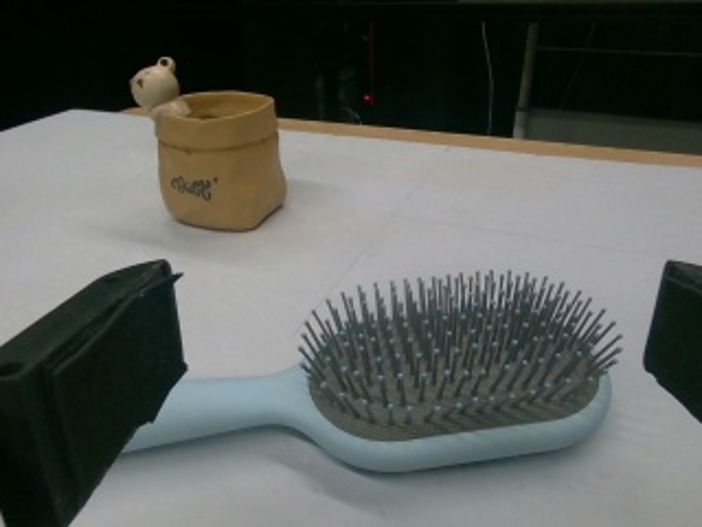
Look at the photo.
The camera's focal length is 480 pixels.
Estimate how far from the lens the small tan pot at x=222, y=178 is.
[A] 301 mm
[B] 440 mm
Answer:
[A]
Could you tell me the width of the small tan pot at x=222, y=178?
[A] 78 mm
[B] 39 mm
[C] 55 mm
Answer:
[A]
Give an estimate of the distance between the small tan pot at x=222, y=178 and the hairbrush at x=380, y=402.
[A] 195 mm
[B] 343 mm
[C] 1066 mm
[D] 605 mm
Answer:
[A]
